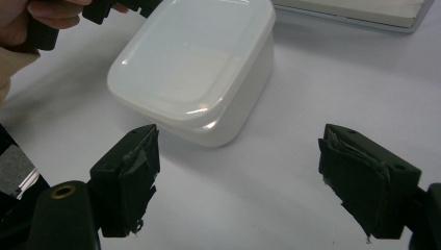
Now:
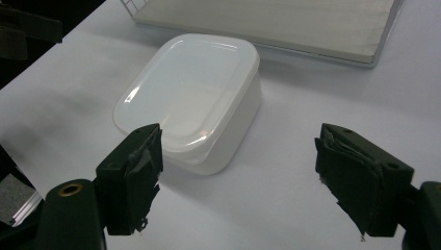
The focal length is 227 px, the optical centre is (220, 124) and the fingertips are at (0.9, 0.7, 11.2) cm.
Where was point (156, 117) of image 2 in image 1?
[156, 82]
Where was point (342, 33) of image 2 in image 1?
out of view
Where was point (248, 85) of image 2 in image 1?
[259, 50]
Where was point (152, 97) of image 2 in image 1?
[151, 59]
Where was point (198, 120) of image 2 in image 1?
[203, 85]
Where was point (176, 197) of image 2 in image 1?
[178, 171]
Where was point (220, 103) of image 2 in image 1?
[229, 66]
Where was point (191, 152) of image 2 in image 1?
[196, 121]
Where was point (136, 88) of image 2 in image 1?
[133, 49]
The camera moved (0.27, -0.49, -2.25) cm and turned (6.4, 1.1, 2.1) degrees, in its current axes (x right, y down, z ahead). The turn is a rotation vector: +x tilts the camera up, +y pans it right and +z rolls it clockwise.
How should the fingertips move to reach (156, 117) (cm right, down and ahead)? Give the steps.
Match in image 1: (156, 82)
Lens distortion: small
Without the rotation = (156, 82) rotated by (-6.4, -1.1, -2.1) degrees = (151, 110)
Disparity in y = 110 − 117 = -7 px, too small to triangulate
Depth by eye ≈ 19.0 cm
Right of the camera = (x − centre x) × depth / focal length = (156 − 220) × 19.0 / 227 = -5.4 cm
Down from the camera = (y − centre y) × depth / focal length = (117 − 124) × 19.0 / 227 = -0.6 cm
From the fingertips = (right, down, depth) − fingertips = (-5.4, -0.6, 19.0) − (0.9, 0.7, 11.2) = (-6.3, -1.3, 7.8) cm
If I closed now, would that point be between the fingertips? no
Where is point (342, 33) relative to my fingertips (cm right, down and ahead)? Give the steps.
Match in image 1: out of view, so can't triangulate
Depth by eye ≈ 24.2 cm
Right of the camera ≈ 13.2 cm
Down from the camera ≈ -9.8 cm
From the fingertips = (right, down, depth) − fingertips = (13.2, -9.8, 24.2) − (0.9, 0.7, 11.2) = (12.3, -10.5, 13.0) cm
If I closed now, would that point be between the fingertips? no
